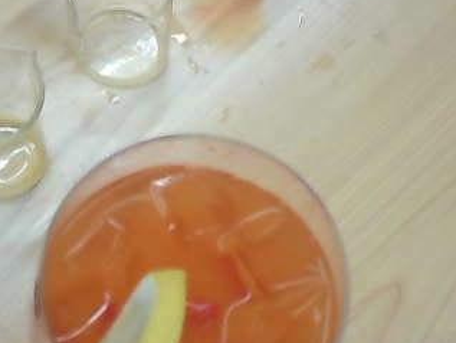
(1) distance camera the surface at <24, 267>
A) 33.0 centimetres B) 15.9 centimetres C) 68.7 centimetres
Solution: A
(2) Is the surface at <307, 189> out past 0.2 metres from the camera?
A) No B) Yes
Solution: B
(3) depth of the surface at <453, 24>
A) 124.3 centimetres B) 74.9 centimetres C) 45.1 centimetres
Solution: C
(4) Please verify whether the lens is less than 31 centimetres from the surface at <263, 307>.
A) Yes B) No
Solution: A
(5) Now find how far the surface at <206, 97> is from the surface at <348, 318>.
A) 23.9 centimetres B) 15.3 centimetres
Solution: B
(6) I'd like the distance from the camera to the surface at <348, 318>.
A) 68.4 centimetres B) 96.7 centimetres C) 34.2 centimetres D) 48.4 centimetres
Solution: C
